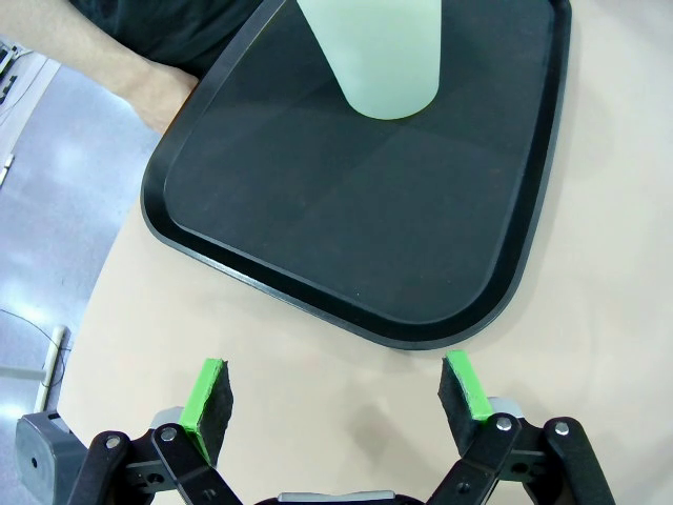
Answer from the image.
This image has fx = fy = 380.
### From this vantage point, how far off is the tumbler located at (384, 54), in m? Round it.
0.17 m

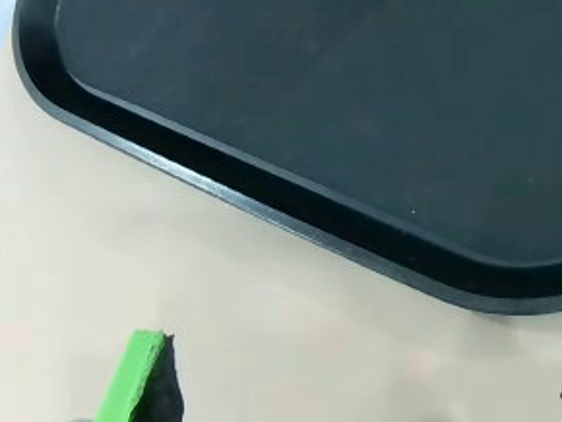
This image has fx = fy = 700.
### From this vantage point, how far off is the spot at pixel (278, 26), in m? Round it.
0.23 m

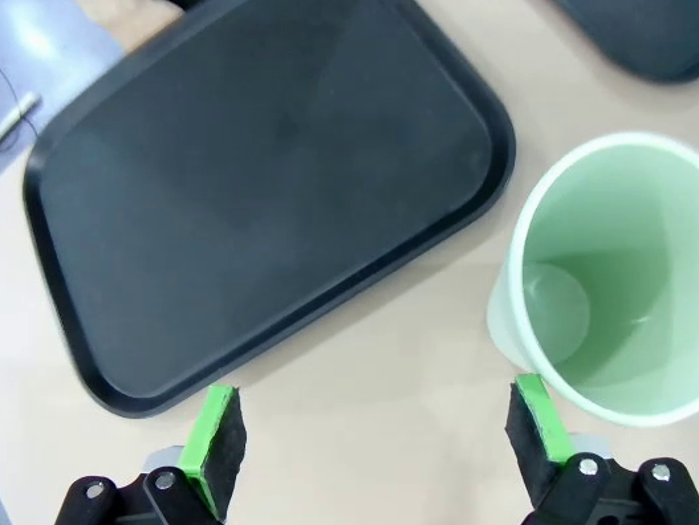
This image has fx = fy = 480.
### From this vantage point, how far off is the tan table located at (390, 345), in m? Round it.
0.28 m

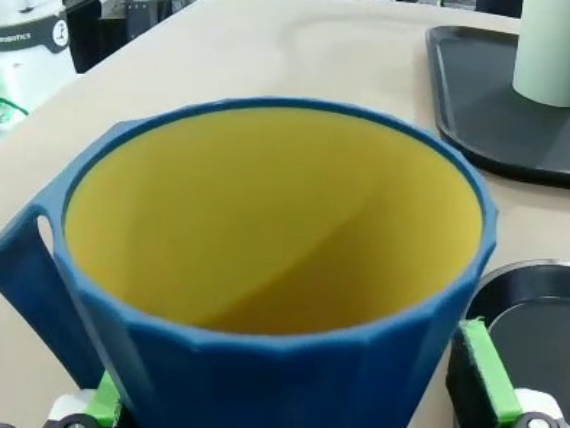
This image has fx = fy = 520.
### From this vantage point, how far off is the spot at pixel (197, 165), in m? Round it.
0.12 m

